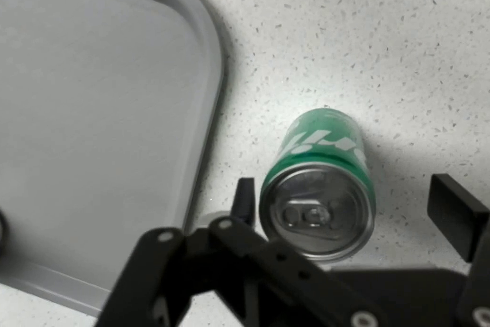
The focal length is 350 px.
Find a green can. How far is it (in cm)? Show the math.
Position in the image: (318, 200)
Opposite edges: (275, 162), (375, 208)
Span in the image = √((375 − 275)² + (208 − 162)²) = 110 px
Actual span ≈ 5.1 cm
Distance from the camera = focal length × actual span / span in the image = 350 × 5.1 / 110 = 16.2 cm
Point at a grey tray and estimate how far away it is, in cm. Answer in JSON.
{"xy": [96, 64], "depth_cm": 26.0}
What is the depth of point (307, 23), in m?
0.233
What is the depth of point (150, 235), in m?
0.109
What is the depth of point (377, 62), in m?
0.235
